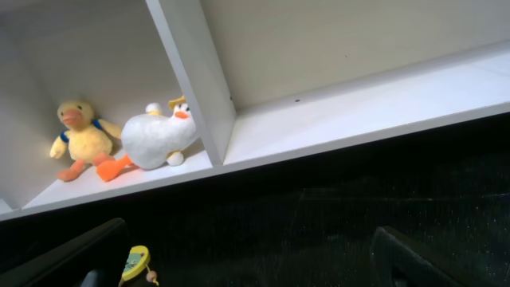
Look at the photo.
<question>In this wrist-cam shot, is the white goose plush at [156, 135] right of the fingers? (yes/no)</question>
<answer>No</answer>
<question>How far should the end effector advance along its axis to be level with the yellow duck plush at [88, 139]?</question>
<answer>30.3 cm</answer>
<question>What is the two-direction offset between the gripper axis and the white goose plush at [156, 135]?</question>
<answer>Left 13.0 cm, down 7.5 cm</answer>
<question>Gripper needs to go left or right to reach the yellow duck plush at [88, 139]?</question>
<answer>Left</answer>
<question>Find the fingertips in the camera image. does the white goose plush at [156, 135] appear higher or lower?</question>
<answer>Higher</answer>
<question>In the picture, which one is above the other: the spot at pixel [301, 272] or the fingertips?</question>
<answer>The fingertips</answer>
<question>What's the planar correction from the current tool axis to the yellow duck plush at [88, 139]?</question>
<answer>Left 27.9 cm, down 12.0 cm</answer>
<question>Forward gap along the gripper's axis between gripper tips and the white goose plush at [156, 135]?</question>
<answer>22.7 cm</answer>
